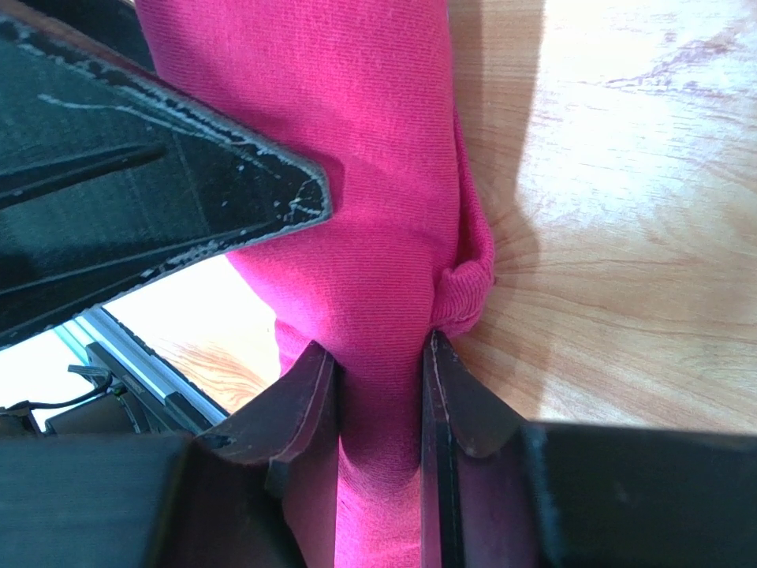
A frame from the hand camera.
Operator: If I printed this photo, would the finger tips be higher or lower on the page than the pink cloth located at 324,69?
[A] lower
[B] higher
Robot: [A]
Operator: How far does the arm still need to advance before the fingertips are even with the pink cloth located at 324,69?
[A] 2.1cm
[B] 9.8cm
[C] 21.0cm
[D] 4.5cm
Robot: [A]
